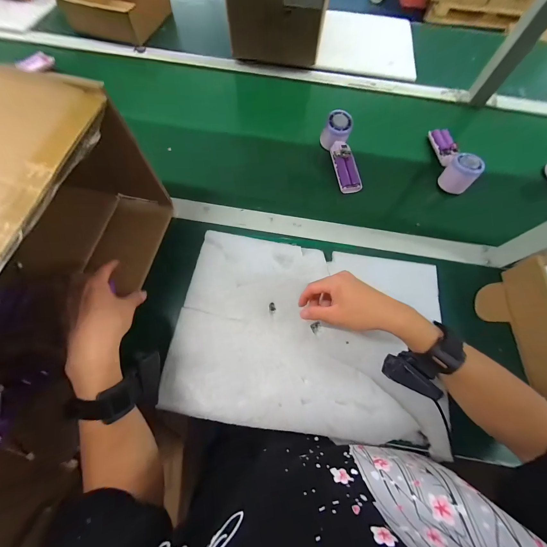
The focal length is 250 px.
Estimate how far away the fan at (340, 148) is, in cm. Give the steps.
Opposite edges: (333, 110), (345, 194)
Actual size: about 17.4 cm
Size in the image = sqrt((345 - 333)^2 + (194 - 110)^2) = 85 px
Depth = focal length * actual size / size in the image = 250 * 17.4 / 85 = 51.2 cm
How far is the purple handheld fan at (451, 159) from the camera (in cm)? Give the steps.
Opposite edges: (428, 132), (480, 176)
Actual size: about 13.8 cm
Size in the image = sqrt((480 - 428)^2 + (176 - 132)^2) = 68 px
Depth = focal length * actual size / size in the image = 250 * 13.8 / 68 = 50.7 cm
